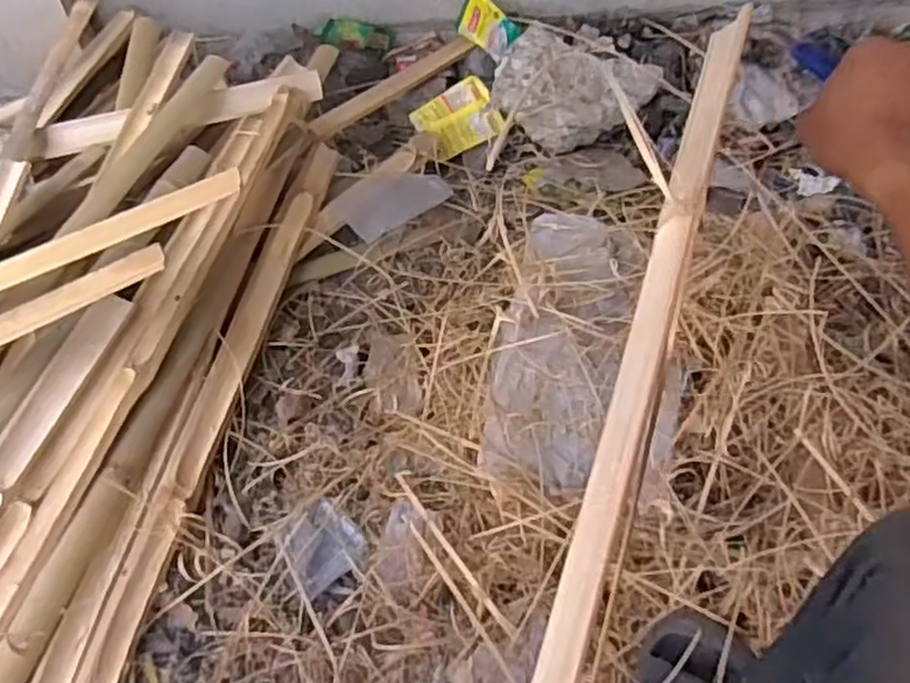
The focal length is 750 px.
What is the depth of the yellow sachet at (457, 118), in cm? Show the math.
Endpoints: (415, 134), (488, 88)
True span ≈ 13.1 cm
Apparent span = √((488 - 415)² + (134 - 88)²) = 86 px
Distance = focal length · true span / apparent span = 750 · 13.1 / 86 = 114.2 cm
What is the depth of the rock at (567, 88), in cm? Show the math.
Endpoints: (500, 59), (641, 109)
True span ≈ 22.3 cm
Apparent span = √((641 - 500)² + (109 - 59)²) = 150 px
Distance = focal length · true span / apparent span = 750 · 22.3 / 150 = 111.5 cm
